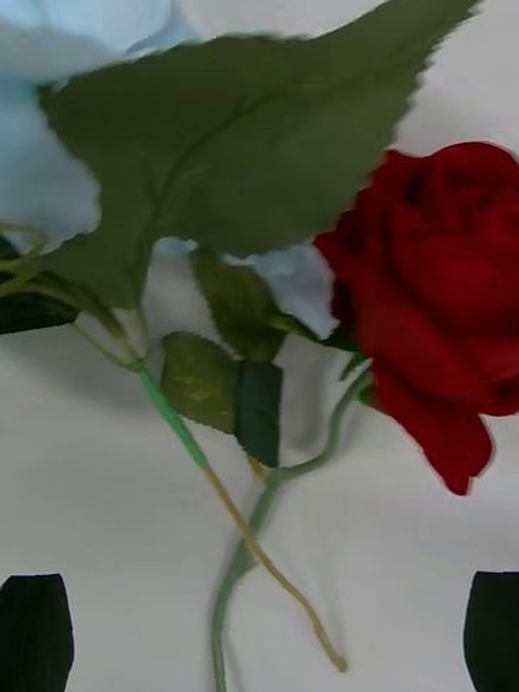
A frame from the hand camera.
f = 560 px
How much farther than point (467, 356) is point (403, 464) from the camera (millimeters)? 91
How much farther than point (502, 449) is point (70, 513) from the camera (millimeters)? 64
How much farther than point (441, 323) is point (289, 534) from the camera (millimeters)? 117
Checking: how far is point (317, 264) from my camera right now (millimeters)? 155
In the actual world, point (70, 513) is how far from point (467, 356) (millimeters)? 216
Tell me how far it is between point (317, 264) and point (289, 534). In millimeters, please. 142
